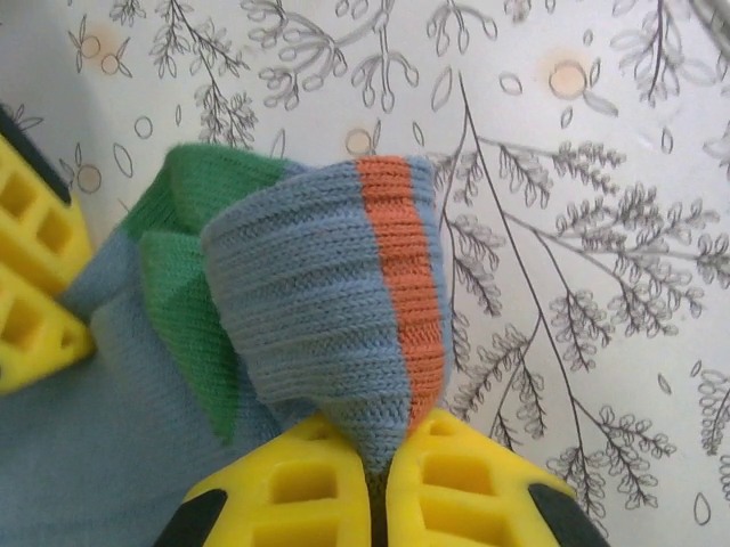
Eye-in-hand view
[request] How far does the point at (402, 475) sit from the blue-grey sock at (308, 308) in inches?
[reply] Approximately 1.2 in
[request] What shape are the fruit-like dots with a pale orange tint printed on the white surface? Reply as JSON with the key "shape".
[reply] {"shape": "round"}
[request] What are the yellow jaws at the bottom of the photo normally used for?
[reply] gripping and picking things up
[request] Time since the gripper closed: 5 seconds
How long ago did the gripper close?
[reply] 5 seconds
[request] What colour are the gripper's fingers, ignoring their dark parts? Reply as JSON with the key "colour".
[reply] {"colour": "yellow"}
